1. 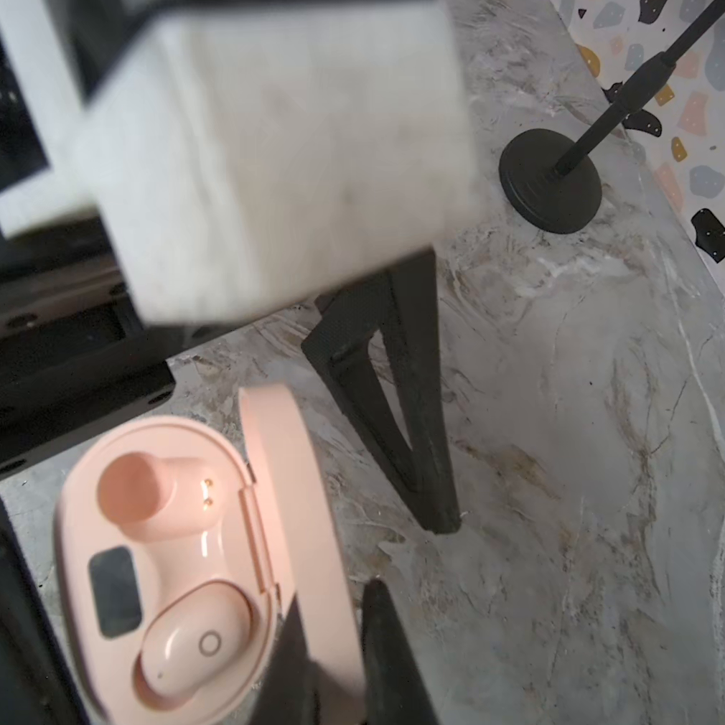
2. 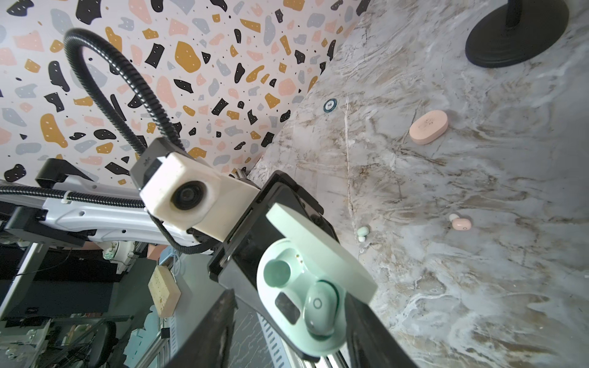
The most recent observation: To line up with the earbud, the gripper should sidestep right.
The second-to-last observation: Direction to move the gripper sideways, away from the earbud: right.
